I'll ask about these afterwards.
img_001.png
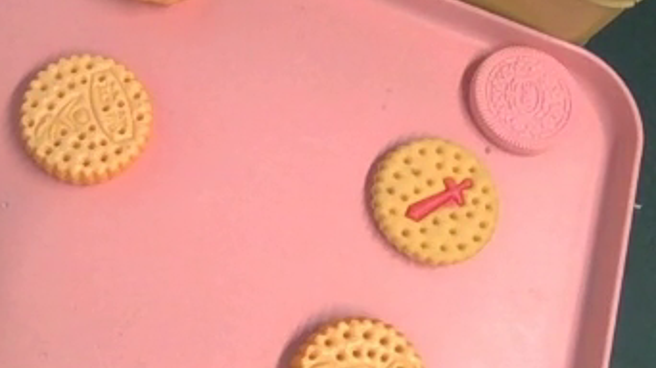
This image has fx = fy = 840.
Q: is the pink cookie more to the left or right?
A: Right
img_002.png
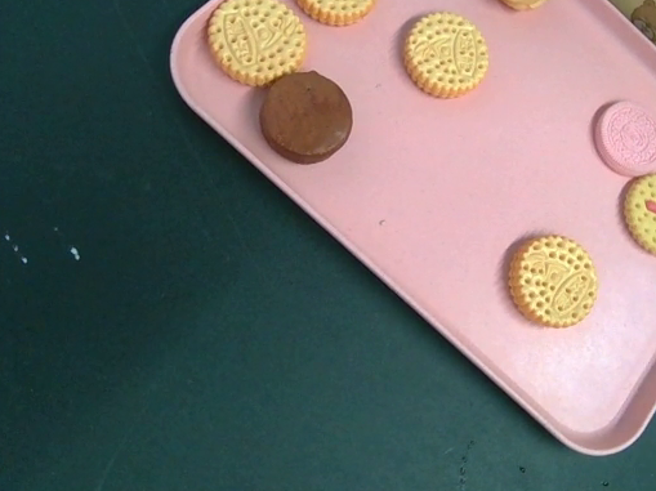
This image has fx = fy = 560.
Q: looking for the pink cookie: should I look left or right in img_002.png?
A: Right
